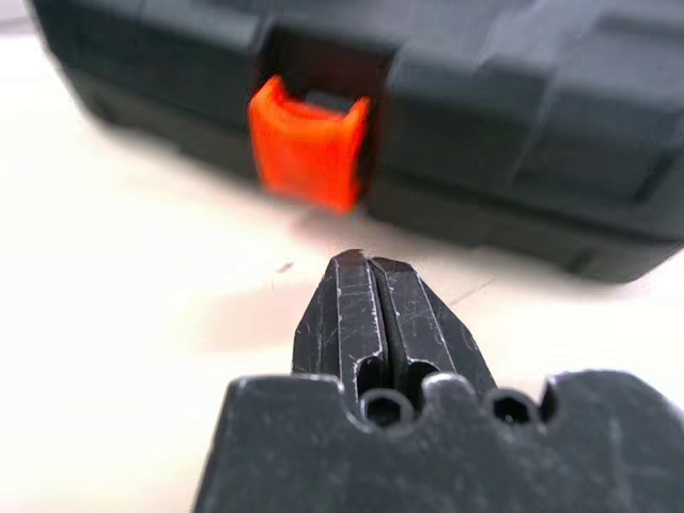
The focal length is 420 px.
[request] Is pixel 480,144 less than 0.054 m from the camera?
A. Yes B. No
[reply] B.
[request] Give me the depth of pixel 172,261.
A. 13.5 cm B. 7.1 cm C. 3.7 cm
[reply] A.
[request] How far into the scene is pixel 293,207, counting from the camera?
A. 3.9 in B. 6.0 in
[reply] B.
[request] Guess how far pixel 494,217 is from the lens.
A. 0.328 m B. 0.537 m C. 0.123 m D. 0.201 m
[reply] C.
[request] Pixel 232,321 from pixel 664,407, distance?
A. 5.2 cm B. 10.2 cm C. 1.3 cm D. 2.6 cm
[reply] B.
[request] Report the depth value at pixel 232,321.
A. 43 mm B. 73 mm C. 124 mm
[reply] C.
